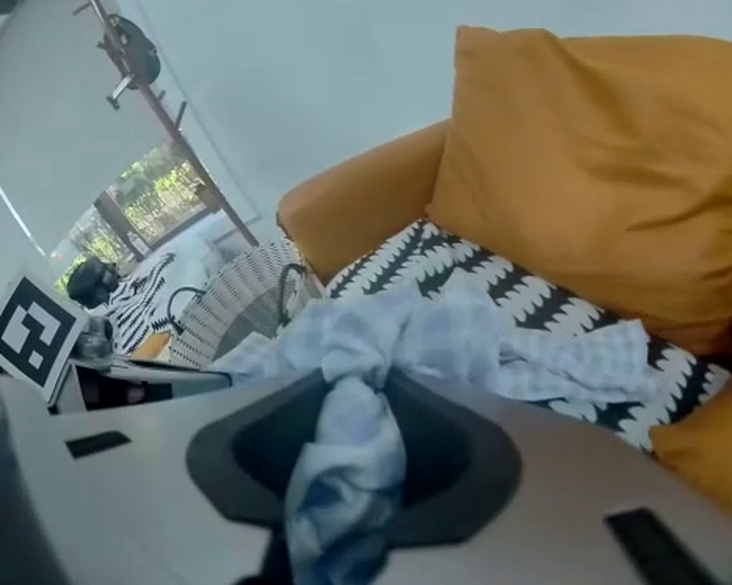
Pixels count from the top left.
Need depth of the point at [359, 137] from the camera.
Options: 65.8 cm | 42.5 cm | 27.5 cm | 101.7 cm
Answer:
101.7 cm
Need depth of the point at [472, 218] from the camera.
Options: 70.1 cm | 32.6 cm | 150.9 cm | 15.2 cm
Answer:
32.6 cm
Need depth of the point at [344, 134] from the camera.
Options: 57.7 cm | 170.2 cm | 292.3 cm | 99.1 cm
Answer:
99.1 cm
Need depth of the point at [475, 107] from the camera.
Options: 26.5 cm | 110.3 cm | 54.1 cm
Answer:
26.5 cm
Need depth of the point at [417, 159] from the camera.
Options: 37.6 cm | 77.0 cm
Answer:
37.6 cm
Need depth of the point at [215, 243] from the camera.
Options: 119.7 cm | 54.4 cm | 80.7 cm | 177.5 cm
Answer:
119.7 cm
